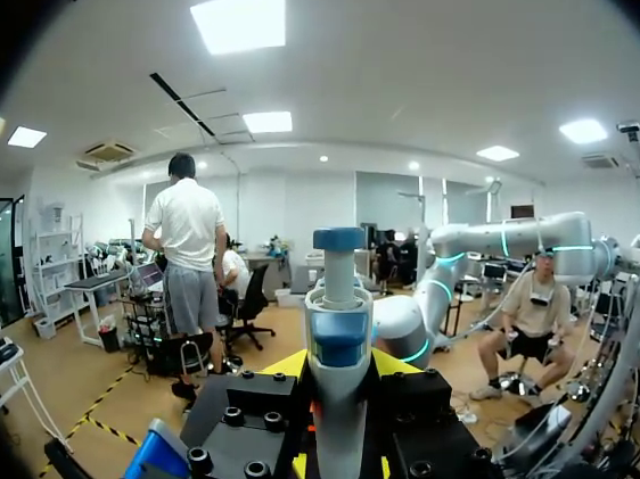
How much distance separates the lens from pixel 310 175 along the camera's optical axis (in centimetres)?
529.1

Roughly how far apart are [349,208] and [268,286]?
2595mm

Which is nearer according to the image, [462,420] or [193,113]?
[462,420]

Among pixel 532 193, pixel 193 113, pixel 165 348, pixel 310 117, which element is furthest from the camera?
pixel 532 193

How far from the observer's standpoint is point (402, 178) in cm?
559.1

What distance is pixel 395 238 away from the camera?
4.971 meters

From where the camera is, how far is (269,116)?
2.615 metres

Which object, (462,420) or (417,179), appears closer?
(462,420)

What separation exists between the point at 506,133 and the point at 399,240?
2.979 meters

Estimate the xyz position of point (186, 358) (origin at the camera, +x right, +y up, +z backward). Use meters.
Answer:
(-0.738, -0.622, -1.044)

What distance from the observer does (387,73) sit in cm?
172.0

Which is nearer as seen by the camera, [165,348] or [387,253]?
[165,348]

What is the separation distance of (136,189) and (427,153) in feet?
21.857

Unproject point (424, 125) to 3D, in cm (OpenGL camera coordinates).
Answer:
(137.0, 157.8, -280.4)

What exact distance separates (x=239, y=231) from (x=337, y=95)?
3.758 metres

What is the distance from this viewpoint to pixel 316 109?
2584 mm

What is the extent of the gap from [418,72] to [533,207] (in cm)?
574.9

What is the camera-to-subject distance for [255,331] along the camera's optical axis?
2553 mm

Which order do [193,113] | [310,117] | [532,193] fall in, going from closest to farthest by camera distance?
1. [193,113]
2. [310,117]
3. [532,193]

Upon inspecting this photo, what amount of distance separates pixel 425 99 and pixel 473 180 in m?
4.145

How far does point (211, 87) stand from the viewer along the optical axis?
1803 mm

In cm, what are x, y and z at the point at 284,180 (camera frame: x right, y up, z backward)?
(-79.1, 130.3, -516.9)

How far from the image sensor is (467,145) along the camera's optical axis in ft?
10.439
